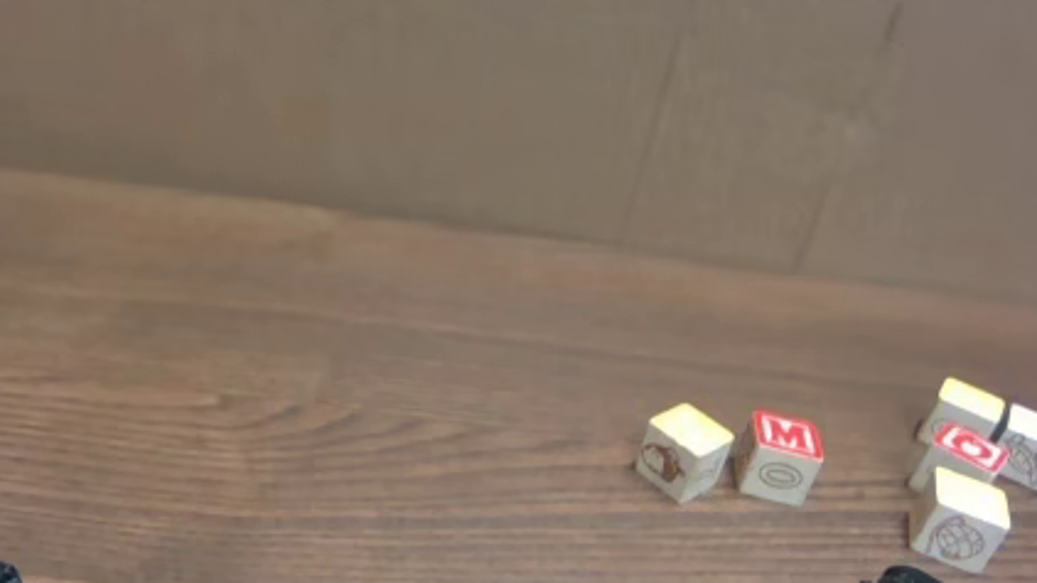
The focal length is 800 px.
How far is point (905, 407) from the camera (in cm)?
47.6
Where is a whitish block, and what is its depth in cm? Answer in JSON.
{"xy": [959, 520], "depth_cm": 35.1}
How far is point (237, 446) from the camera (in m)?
0.364
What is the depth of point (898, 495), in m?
0.401
